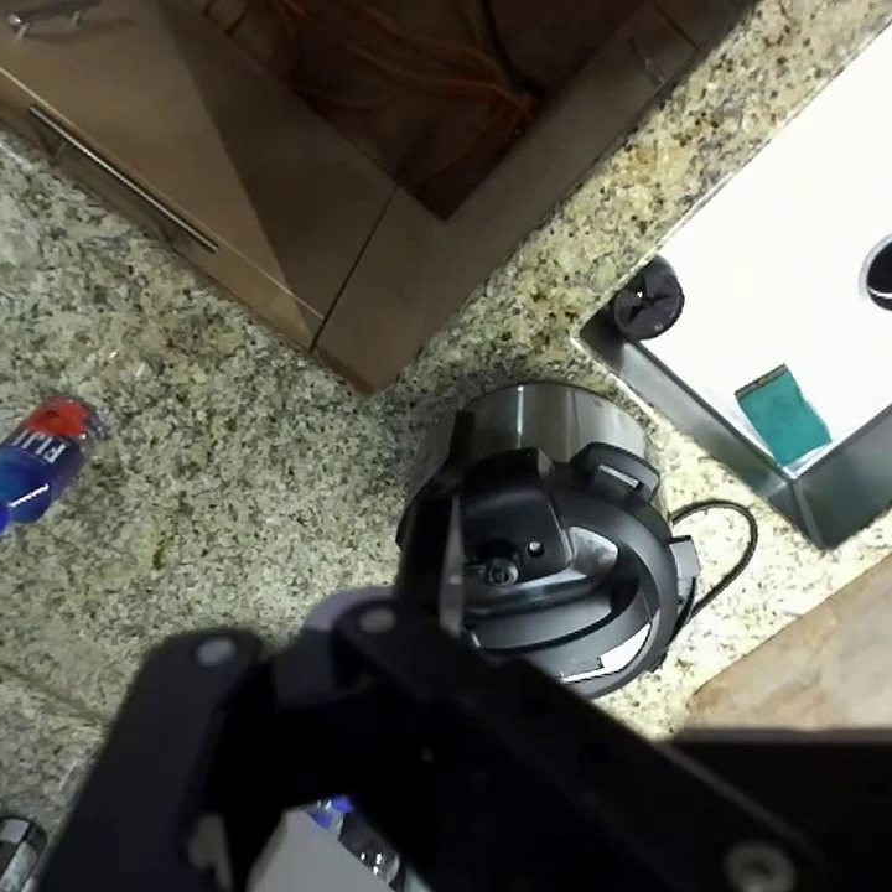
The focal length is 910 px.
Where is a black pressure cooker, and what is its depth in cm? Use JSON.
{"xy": [581, 571], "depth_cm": 71.3}
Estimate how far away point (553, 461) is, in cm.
72.4
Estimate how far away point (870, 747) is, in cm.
9.5
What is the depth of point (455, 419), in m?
0.838
